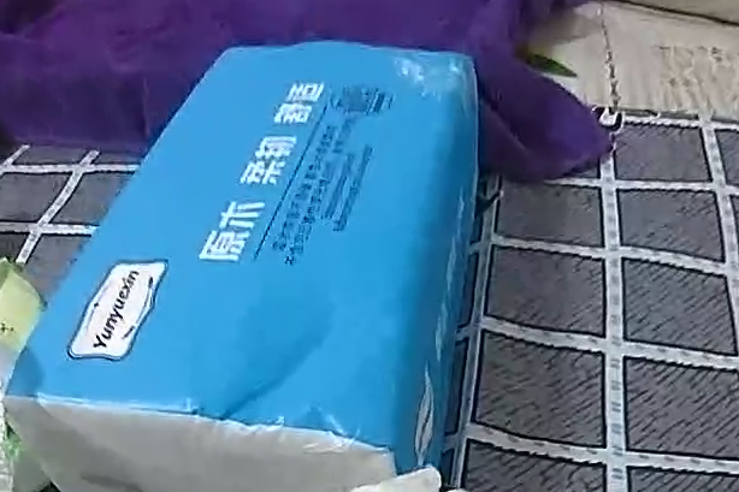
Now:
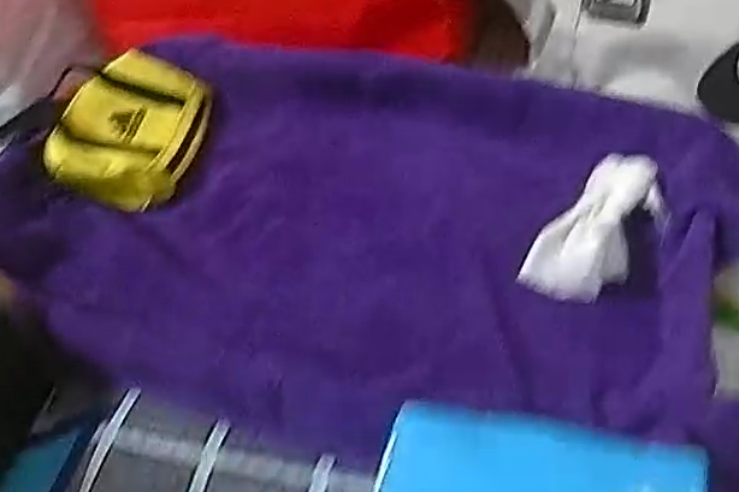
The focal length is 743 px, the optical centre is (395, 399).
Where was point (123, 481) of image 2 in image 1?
[8, 191]
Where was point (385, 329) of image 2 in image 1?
hidden
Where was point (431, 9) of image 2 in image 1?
out of view
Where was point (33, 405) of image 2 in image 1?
out of view
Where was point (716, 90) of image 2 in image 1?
out of view
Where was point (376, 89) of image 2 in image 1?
out of view
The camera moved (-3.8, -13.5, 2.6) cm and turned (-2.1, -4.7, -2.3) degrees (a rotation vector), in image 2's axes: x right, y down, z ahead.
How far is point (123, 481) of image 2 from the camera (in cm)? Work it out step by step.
Match in image 1: (8, 191)
Lens distortion: too large to triangulate
Depth by eye ≈ 26.1 cm
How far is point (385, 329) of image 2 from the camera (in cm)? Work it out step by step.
Match in image 1: hidden, so can't triangulate
Depth by eye ≈ 28.9 cm
